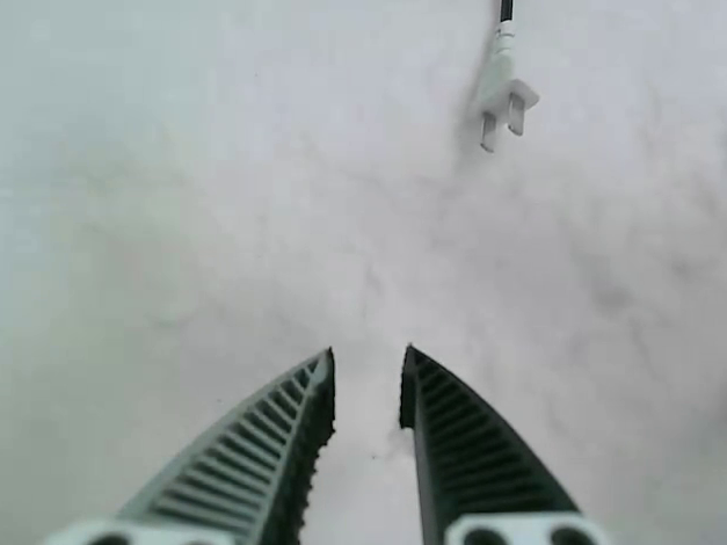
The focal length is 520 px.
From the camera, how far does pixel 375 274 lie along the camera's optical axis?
0.624 ft

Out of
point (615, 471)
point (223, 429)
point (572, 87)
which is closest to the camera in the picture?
point (223, 429)

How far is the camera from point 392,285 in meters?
0.188

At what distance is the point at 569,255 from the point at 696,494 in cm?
8.4

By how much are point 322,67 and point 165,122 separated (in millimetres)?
68

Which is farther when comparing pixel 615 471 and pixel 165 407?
pixel 165 407

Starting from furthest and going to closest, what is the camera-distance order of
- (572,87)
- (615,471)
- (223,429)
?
(572,87) → (615,471) → (223,429)

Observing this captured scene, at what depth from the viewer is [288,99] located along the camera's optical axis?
0.207 m

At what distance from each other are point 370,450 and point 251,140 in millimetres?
125

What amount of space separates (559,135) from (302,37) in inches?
4.24

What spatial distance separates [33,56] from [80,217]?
81 mm

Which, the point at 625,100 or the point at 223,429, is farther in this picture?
the point at 625,100

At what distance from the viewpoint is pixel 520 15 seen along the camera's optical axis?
7.87 inches

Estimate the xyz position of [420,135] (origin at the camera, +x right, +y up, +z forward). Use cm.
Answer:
(2.1, 5.2, 19.7)

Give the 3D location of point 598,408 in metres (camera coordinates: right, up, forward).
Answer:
(0.077, -0.045, 0.172)

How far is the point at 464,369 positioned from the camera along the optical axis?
18.0 centimetres

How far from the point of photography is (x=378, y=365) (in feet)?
0.604

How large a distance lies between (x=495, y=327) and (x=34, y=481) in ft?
0.584

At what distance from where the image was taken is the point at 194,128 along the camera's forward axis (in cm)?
21.1

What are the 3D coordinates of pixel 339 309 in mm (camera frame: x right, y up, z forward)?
(-9, -13, 190)

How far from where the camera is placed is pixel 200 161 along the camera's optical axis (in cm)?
20.8

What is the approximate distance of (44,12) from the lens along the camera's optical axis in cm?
23.2

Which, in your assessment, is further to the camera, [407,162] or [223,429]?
[407,162]
